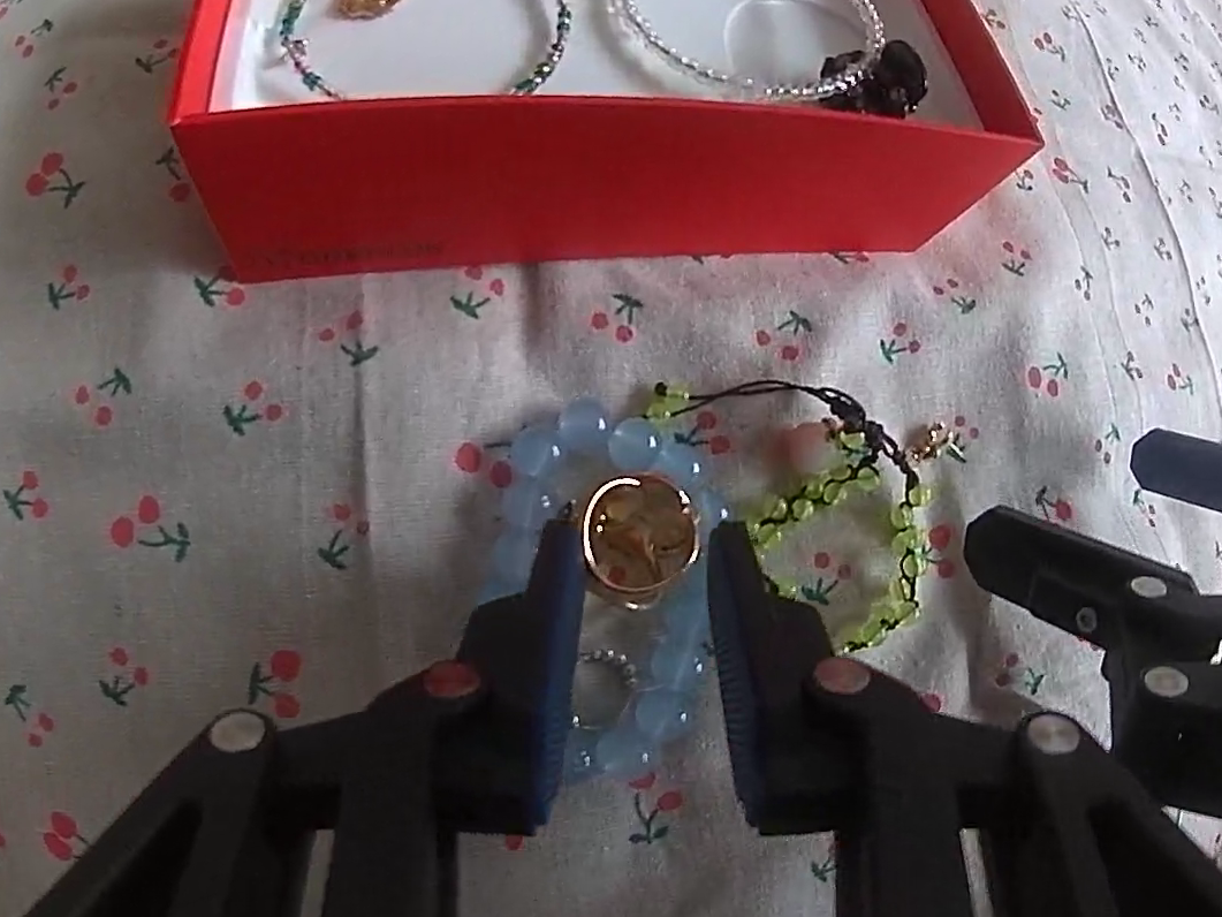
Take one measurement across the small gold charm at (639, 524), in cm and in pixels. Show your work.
Real size ≈ 2.7 cm
Opposite edges: (636, 475), (644, 606)
Size in the image = sqrt((644 - 636)^2 + (606 - 475)^2) = 131 px
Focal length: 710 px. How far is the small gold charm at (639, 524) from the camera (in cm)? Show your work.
Depth = focal length * real size / size in the image = 710 * 2.7 / 131 = 14.6 cm
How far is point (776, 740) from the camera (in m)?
0.069
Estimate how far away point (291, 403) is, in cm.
13.0
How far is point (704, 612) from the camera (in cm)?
14.1
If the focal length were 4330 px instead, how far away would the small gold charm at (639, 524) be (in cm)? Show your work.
Depth = focal length * real size / size in the image = 4330 * 2.7 / 131 = 89.2 cm
